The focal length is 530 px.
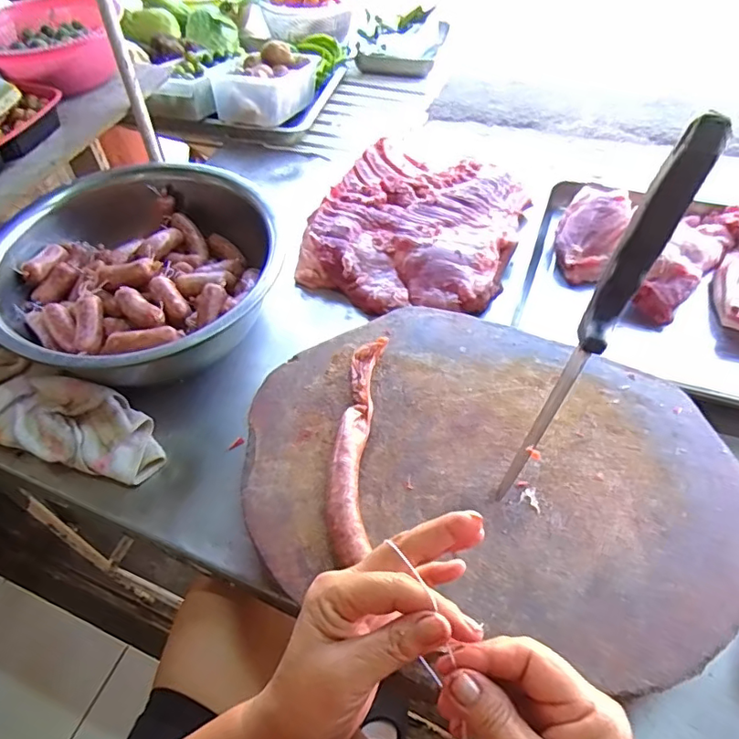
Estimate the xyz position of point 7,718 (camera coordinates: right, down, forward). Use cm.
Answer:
(-76.7, 73.9, 102.0)

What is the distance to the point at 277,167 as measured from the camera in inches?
39.90

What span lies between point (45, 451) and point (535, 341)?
56.8 cm

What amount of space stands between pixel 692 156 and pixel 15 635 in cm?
140.7

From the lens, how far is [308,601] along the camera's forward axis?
0.274m

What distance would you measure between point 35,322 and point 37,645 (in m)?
0.856

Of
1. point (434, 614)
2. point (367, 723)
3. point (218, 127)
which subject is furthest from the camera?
point (218, 127)

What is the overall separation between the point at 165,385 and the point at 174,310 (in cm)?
9.9

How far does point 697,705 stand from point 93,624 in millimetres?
1171

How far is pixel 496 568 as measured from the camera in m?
0.442

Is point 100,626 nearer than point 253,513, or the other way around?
point 253,513

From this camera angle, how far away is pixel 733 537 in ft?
1.536

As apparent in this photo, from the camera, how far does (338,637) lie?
0.264 m

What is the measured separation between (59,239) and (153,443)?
0.342 metres

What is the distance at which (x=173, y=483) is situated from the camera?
23.49 inches

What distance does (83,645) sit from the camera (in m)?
1.108

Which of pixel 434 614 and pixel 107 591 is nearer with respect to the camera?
pixel 434 614

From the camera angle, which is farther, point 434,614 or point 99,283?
point 99,283

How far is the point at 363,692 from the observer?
24.9 centimetres

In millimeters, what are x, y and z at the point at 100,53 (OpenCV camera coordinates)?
(-430, -499, 865)

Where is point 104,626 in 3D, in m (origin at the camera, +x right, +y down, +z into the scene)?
(-0.606, 0.587, 1.133)

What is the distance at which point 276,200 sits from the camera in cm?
97.3

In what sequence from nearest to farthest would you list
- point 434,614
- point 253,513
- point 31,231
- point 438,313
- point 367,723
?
point 434,614
point 253,513
point 438,313
point 31,231
point 367,723
